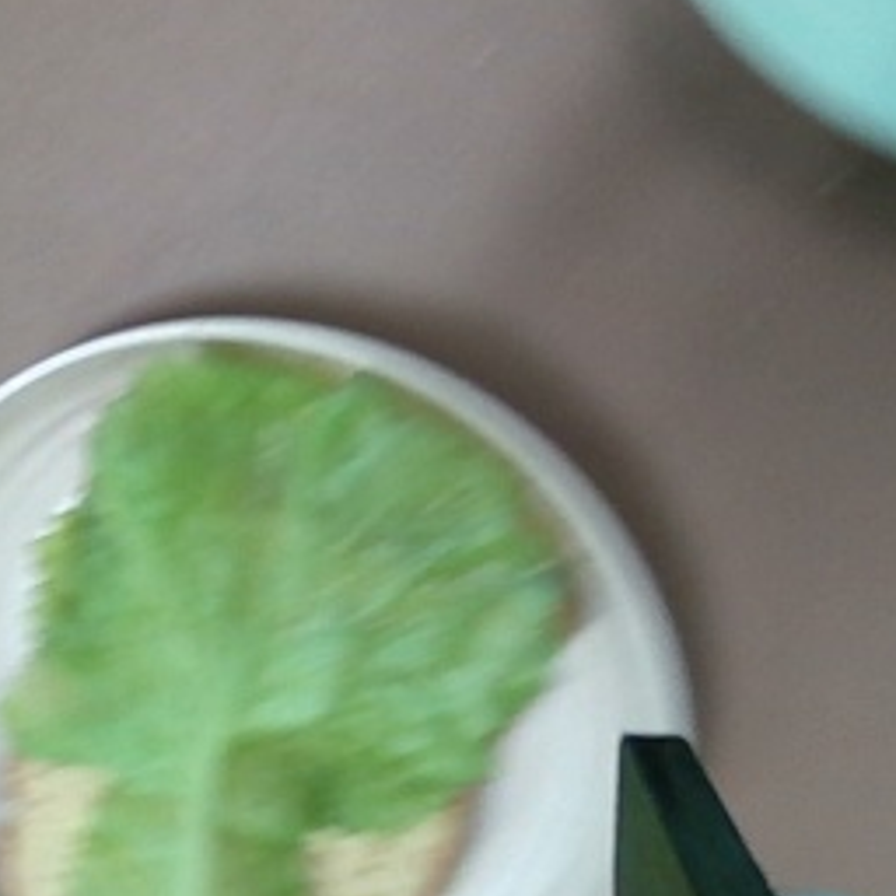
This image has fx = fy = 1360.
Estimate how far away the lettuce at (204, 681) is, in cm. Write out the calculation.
Physical span ≈ 10.0 cm
Opposite edges: (47, 543), (375, 832)
Apparent span = sqrt((375 - 47)^2 + (832 - 543)^2) = 437 px
Depth = focal length * physical span / apparent span = 1360 * 10.0 / 437 = 31.1 cm
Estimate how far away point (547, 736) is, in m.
0.329
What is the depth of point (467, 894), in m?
0.341
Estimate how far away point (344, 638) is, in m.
0.296
